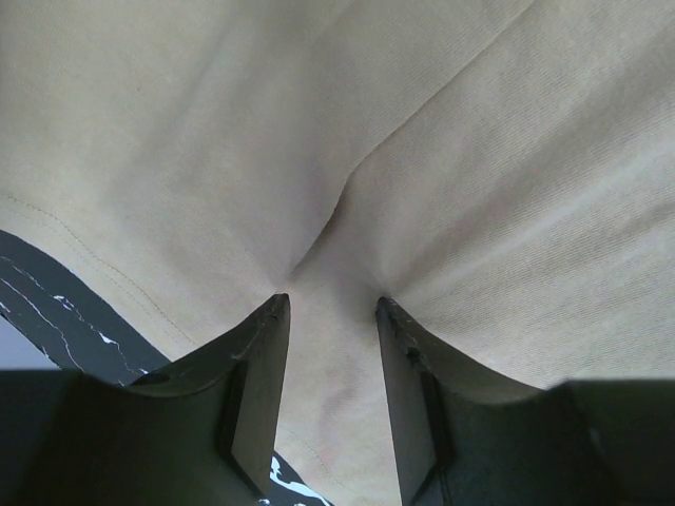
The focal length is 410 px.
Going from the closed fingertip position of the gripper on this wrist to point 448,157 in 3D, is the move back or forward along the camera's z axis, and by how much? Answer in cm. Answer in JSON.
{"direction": "back", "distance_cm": 2.7}

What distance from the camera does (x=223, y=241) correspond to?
0.559 ft

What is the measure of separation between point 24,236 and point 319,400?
6.92 inches

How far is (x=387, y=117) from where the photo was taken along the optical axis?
124mm

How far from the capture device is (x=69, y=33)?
0.14 metres

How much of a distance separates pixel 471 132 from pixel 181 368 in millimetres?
97

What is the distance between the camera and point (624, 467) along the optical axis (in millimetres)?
31

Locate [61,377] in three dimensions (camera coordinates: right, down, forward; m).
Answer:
(-0.024, 0.010, 0.035)

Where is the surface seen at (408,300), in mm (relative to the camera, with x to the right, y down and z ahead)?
(26, 16, 152)

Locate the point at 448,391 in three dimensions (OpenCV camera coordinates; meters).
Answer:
(0.018, 0.023, 0.069)

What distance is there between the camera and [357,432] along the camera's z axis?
0.20 metres

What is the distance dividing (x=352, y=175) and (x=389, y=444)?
13.6 cm

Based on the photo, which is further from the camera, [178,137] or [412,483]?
[178,137]

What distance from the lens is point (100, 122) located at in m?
0.17

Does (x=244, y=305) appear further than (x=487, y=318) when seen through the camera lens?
Yes

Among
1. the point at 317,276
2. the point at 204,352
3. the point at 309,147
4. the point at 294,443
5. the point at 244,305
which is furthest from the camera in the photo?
the point at 294,443

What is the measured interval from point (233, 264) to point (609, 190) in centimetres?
13.7

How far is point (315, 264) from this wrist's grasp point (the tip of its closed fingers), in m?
0.02

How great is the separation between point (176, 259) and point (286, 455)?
127 millimetres

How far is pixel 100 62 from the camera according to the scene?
0.15m

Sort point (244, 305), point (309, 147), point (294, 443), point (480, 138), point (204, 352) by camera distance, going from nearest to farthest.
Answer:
point (204, 352) → point (480, 138) → point (309, 147) → point (244, 305) → point (294, 443)

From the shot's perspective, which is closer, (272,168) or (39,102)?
(272,168)

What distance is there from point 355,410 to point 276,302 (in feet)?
0.28

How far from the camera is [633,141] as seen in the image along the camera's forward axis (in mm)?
106

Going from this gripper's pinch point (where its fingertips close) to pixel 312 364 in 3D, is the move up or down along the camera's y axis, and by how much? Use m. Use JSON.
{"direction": "down", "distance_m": 0.030}

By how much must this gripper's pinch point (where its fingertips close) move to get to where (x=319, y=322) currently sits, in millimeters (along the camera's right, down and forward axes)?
(-7, 8, 25)

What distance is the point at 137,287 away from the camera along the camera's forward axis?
207 millimetres
